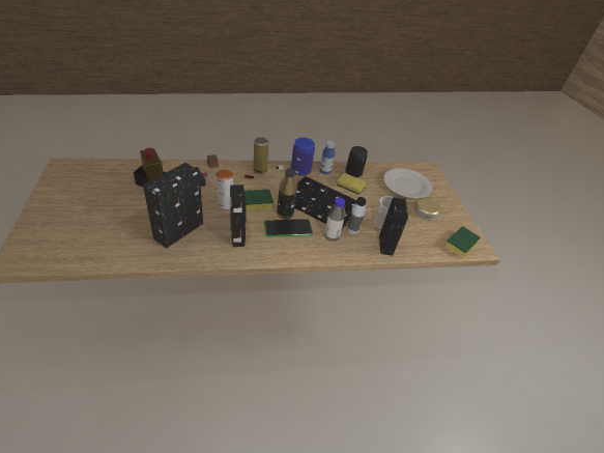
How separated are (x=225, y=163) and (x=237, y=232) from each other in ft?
1.471

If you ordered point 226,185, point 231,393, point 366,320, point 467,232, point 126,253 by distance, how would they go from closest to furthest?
point 126,253 < point 226,185 < point 467,232 < point 231,393 < point 366,320

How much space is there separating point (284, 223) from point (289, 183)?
14.1cm

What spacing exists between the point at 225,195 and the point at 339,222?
14.92 inches

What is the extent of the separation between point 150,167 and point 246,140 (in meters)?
1.650

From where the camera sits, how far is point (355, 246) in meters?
1.279

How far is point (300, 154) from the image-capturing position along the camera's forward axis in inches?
57.05

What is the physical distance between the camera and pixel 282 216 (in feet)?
4.334

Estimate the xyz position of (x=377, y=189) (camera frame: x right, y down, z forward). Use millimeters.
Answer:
(288, -143, 1515)

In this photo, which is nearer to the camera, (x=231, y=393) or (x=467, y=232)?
(x=467, y=232)

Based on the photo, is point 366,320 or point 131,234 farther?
point 366,320

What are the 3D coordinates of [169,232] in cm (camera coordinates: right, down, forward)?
(-38.8, 1.8, 115.2)

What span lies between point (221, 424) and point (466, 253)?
106.0 centimetres

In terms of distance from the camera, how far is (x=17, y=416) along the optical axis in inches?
54.91

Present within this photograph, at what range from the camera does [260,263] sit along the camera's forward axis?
117.9 centimetres

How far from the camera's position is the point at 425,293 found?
6.628ft

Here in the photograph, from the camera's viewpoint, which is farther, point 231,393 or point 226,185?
point 231,393

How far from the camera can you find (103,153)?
2.545 metres

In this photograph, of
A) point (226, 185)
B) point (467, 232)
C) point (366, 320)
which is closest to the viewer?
point (226, 185)

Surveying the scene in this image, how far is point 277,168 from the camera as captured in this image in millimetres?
1527

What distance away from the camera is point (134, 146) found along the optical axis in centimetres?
264.2

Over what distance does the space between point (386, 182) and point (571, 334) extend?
126.6 centimetres

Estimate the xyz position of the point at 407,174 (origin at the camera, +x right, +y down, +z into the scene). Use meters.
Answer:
(0.423, -0.208, 1.594)
